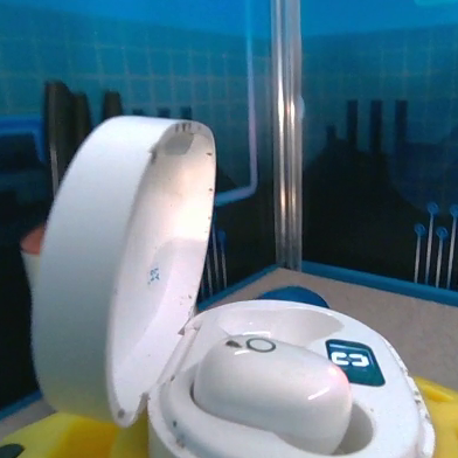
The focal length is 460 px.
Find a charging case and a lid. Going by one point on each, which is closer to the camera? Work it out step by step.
Charging case: at (138, 373), depth: about 6.5 cm
Lid: at (115, 277), depth: about 4.3 cm
Compare the depths: 4.3 < 6.5
Closer: lid
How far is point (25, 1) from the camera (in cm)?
45.9
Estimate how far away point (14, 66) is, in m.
0.46
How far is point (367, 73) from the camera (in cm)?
74.4
